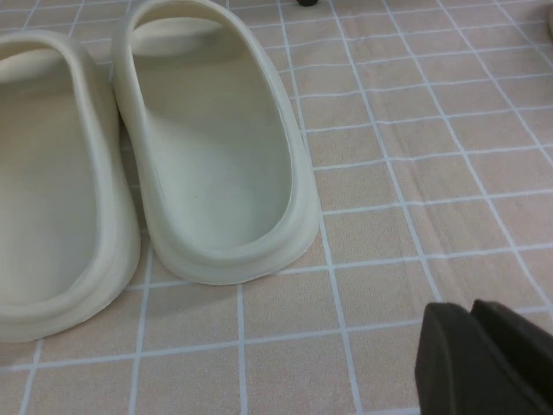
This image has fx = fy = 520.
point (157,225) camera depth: 26.4 centimetres
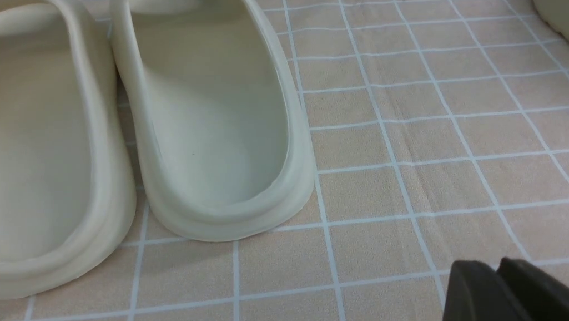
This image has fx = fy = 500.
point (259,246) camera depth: 25.7 centimetres
